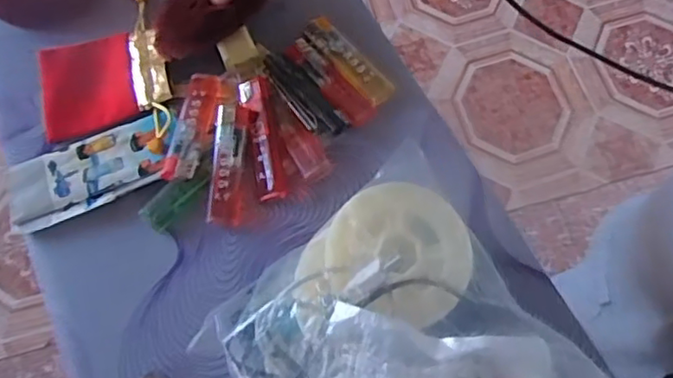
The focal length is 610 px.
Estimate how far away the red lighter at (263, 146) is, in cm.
43.0
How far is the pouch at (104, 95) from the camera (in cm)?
45.8
